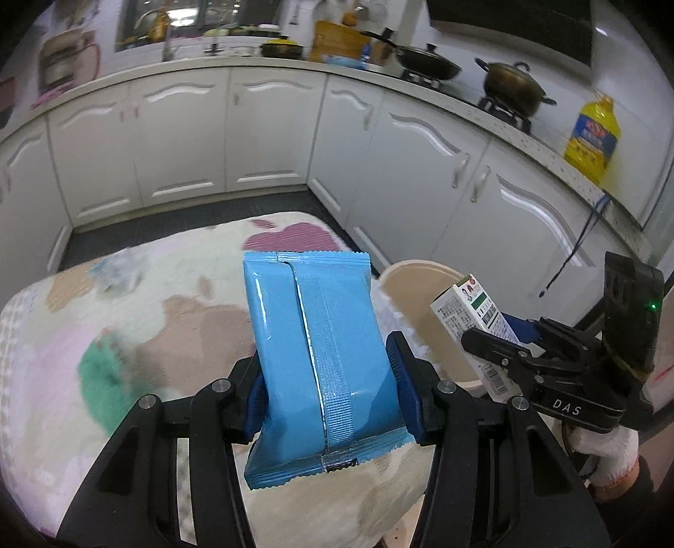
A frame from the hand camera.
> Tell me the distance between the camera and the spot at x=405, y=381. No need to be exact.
Close to 3 inches.
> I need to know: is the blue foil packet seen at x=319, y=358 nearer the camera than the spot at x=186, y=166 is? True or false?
true
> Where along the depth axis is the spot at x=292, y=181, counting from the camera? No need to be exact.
55 inches or so.
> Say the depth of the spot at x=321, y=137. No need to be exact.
Somewhere near 47 inches.
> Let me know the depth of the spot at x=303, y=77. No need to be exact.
Estimated at 38 inches.
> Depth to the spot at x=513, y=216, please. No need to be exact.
Approximately 20 inches.
